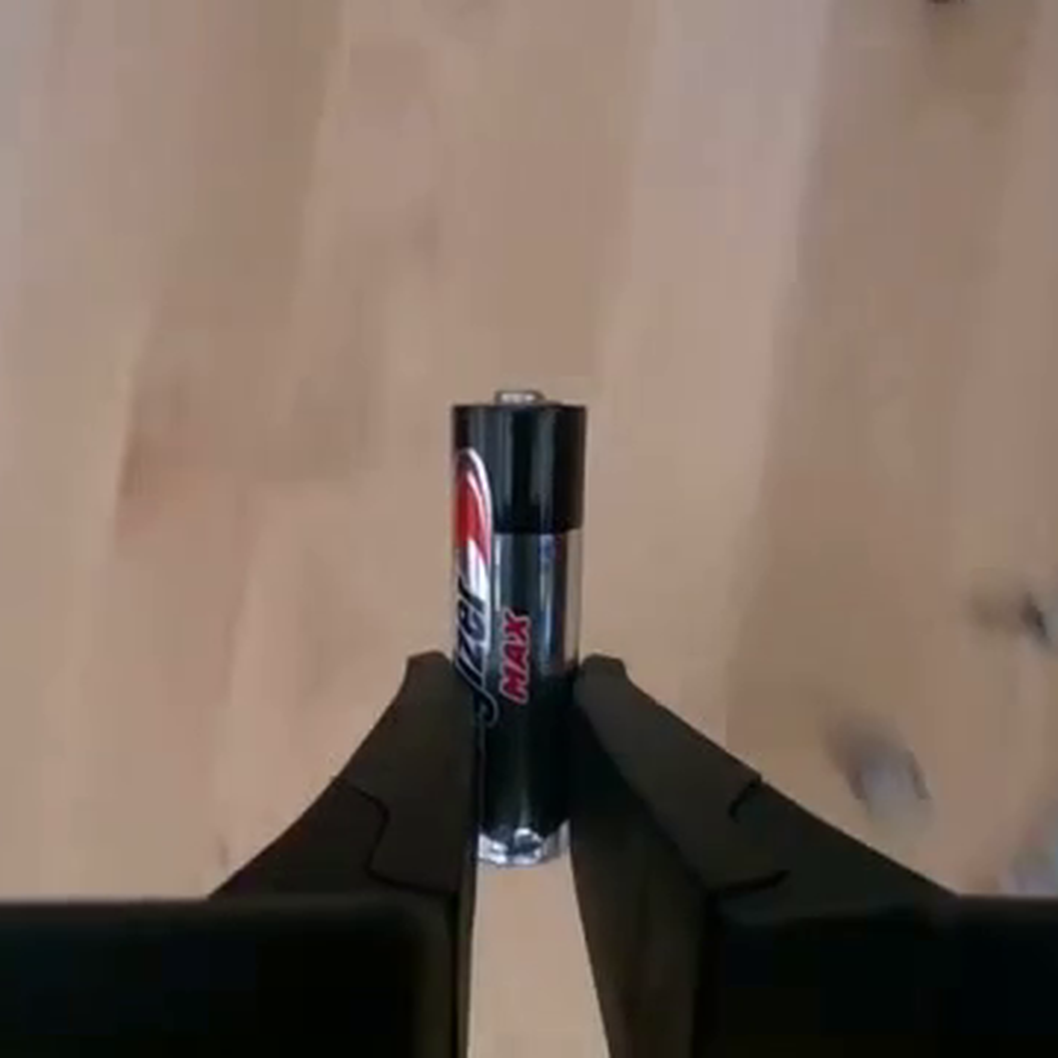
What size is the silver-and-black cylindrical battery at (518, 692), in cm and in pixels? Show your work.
Real size ≈ 4.6 cm
Edge pixels: (518, 392), (518, 862)
Size in pixels = 862 − 392 = 470 px
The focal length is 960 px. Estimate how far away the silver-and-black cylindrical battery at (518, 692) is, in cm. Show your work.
Distance = focal length × real size / size in pixels = 960 × 4.6 / 470 = 9.4 cm
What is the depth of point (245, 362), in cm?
28.3
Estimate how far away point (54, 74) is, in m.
0.304
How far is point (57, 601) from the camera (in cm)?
29.7
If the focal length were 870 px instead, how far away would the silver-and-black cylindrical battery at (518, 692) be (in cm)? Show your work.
Distance = focal length × real size / size in pixels = 870 × 4.6 / 470 = 8.5 cm
